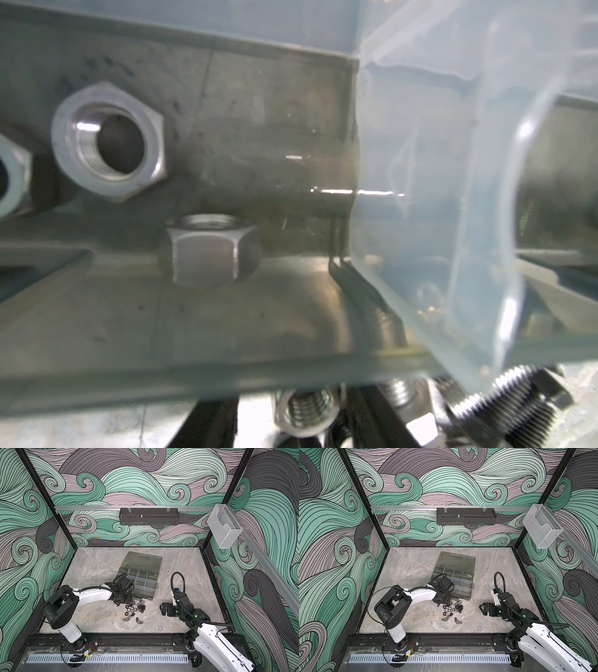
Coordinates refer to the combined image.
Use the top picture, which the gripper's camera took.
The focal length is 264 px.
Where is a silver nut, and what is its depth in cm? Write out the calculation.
Position in the image: (307, 411)
Edge pixels: (274, 416), (340, 410)
Size in pixels = √((340 − 274)² + (416 − 410)²) = 66 px
Physical size ≈ 2.4 cm
Distance = focal length × physical size ÷ size in pixels = 264 × 2.4 ÷ 66 = 9.6 cm
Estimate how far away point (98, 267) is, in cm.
7.5
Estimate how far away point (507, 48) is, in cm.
3.4
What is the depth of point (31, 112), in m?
0.069
